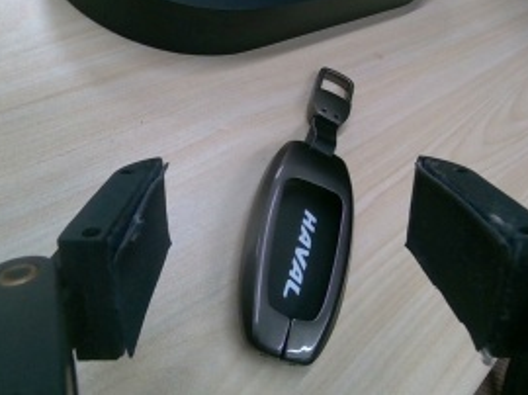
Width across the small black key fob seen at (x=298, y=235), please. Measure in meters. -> 0.039 m
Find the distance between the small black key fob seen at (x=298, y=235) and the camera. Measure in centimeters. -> 16.0 cm
